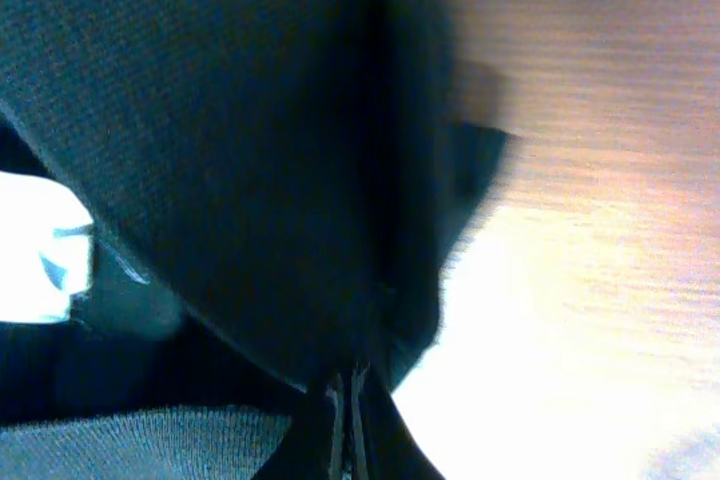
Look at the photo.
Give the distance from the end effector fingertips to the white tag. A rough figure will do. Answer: ~16 cm
